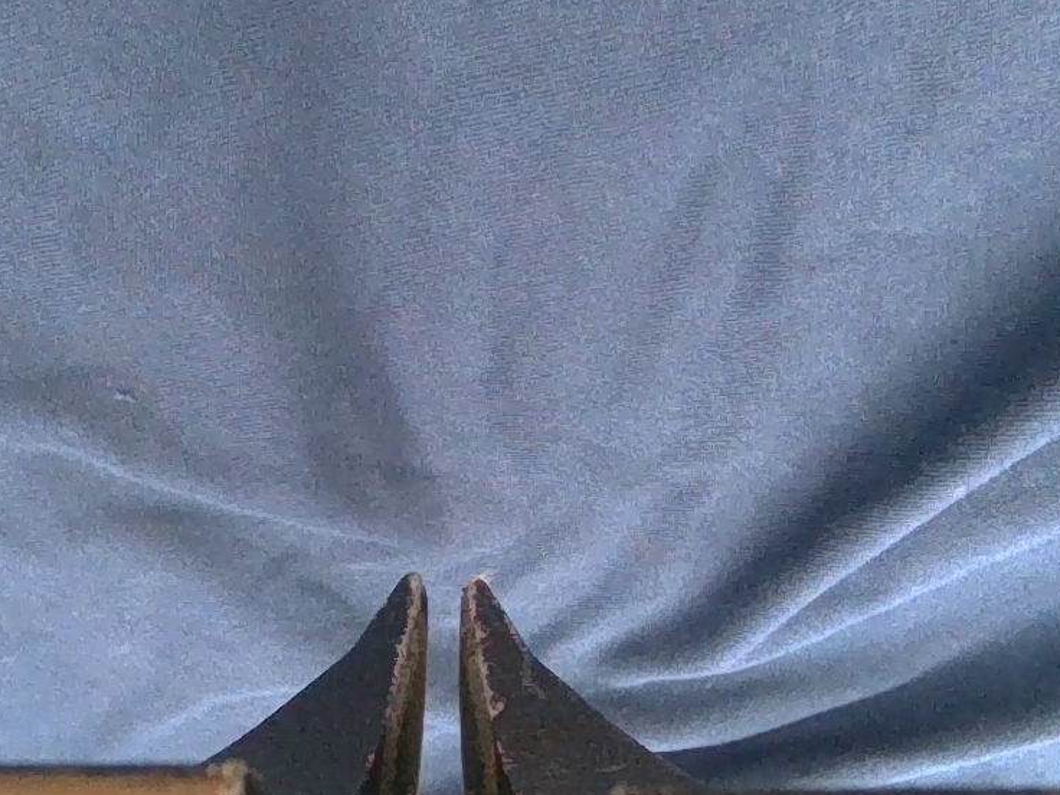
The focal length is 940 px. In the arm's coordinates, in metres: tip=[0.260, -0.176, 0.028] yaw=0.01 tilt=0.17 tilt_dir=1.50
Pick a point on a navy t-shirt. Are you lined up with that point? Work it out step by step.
Navy t-shirt: at (378, 274)
Spot straight below the gripper: (441, 508)
Gap right in the image: about -0.010 m
Gap up in the image: about 0.046 m
Image right, in the arm's axes = (cos(yaw), sin(yaw)) = (cos(0.01), sin(0.01)) = (1.000, 0.010)
Image up, in the arm's axes = (-sin(yaw), cos(yaw)) = (-0.010, 1.000)
Move = gap right * image right + gap up * image up = -0.010 * (1.000, 0.010) + 0.046 * (-0.010, 1.000) = (-0.010, 0.046) m
Goal = tip + move = (0.260, -0.176) + (-0.010, 0.046) = (0.250, -0.130) m
Distance to move = sqrt((-0.010)^2 + 0.046^2) = 0.047 m
Lined up (within 0.02 m)? 0.047 >= 0.02, so no
